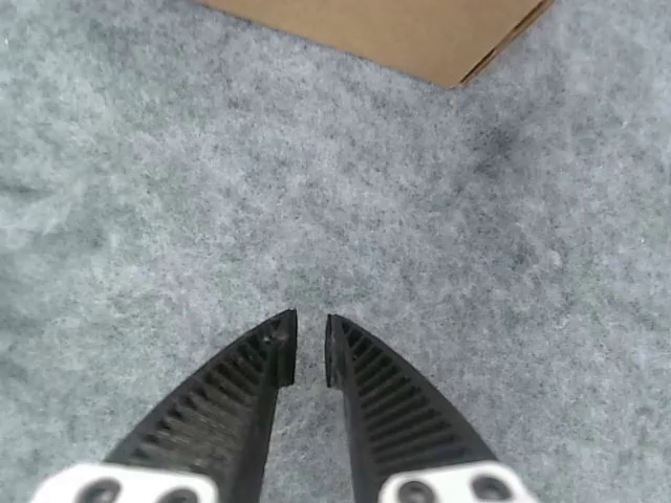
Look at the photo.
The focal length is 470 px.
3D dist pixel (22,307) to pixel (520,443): 0.212 m
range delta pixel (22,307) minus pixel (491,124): -0.052 m
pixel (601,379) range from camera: 0.225 m
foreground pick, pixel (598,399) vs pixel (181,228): Pixel (181,228)
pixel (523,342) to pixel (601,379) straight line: 0.044 m
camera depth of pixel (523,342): 0.220 m
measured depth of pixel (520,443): 0.216 m
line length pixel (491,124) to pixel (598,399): 0.139 m
